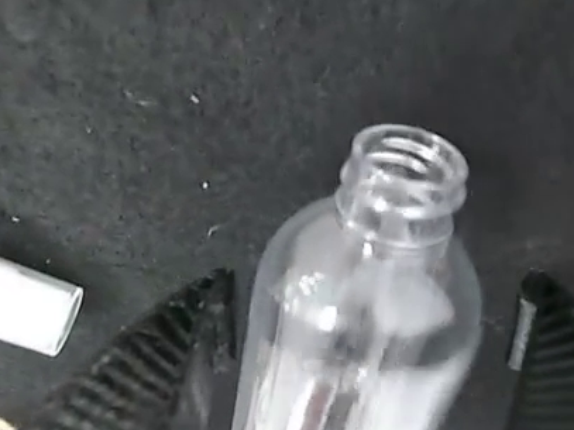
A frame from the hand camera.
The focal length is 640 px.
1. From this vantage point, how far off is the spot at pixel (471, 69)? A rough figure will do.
11 centimeters
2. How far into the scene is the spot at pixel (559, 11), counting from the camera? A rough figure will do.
11 centimeters
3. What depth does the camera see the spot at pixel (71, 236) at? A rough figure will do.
15 centimeters
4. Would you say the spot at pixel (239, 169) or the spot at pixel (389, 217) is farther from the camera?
the spot at pixel (239, 169)
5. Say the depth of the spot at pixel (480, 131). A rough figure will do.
12 centimeters
